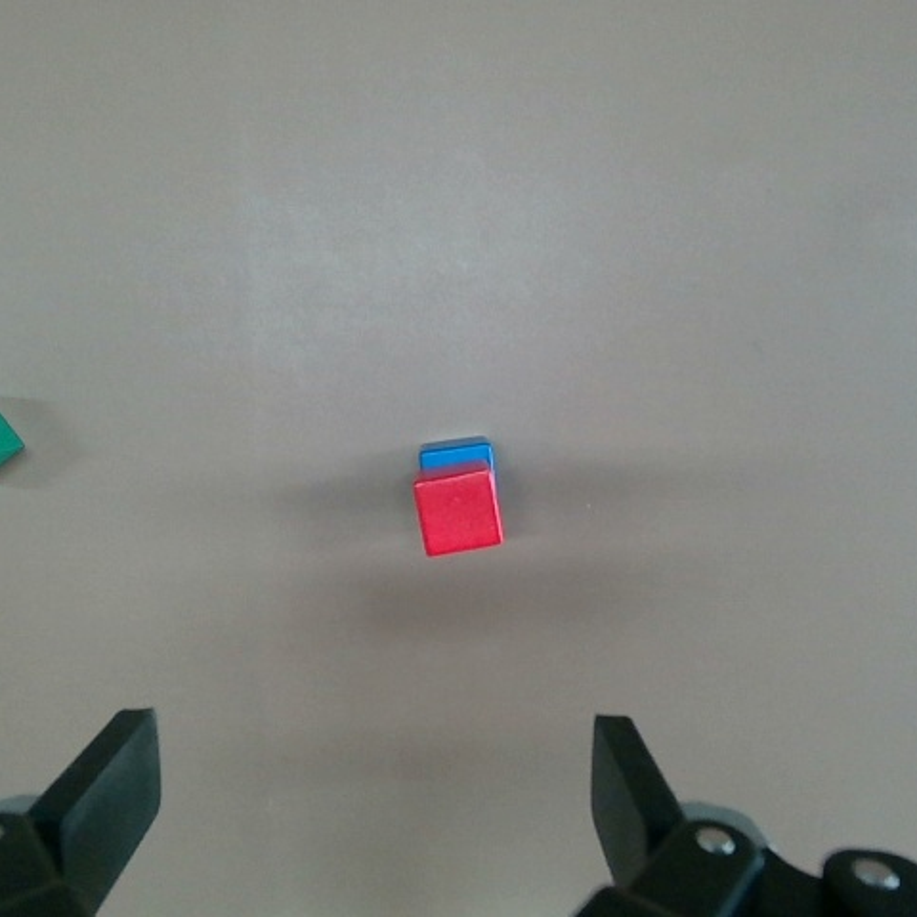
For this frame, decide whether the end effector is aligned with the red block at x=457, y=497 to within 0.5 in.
no

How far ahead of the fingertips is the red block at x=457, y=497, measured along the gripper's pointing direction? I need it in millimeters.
Estimated 298 mm.

